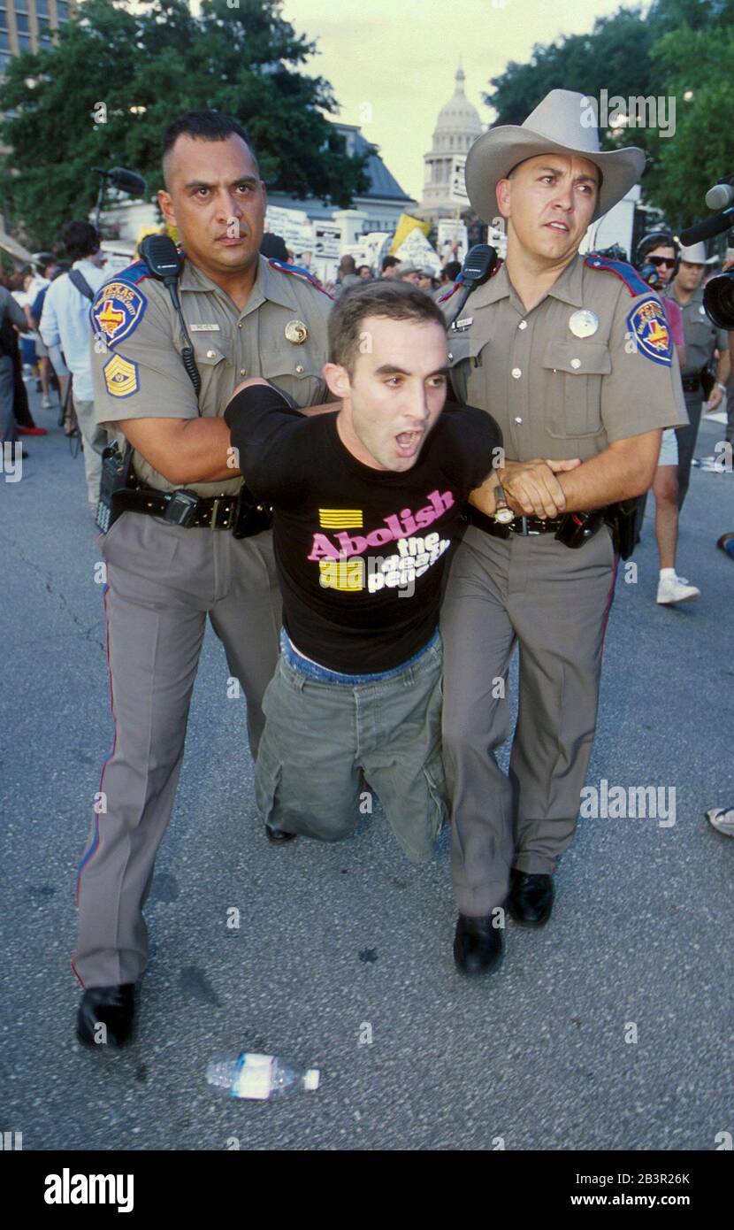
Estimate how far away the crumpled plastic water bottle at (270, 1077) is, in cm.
230.3
